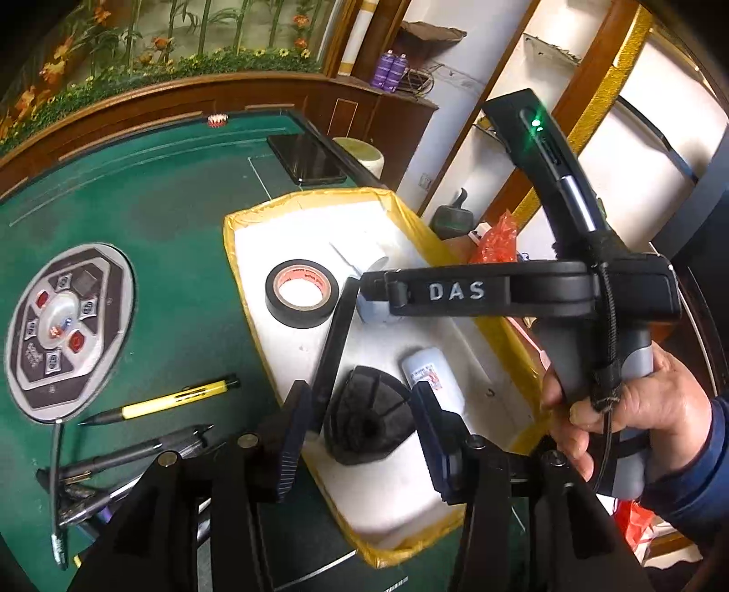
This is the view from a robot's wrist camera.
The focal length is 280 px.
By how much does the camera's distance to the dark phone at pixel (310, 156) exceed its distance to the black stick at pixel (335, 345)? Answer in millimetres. 162
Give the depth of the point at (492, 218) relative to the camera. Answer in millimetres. 1076
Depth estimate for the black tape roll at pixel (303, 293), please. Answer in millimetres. 235
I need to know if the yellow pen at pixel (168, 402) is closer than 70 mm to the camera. no
